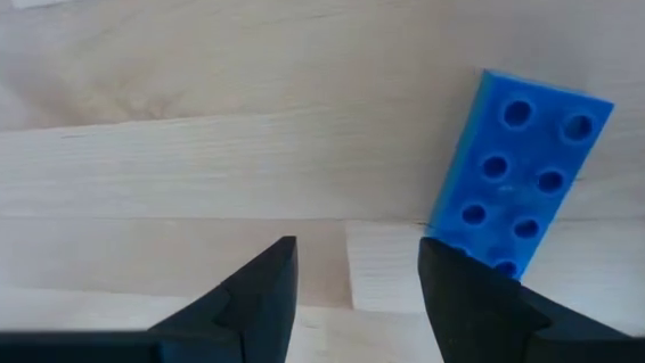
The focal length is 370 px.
| point <533, 282> depth value | 15 cm |
| blue block pixel | <523, 179> |
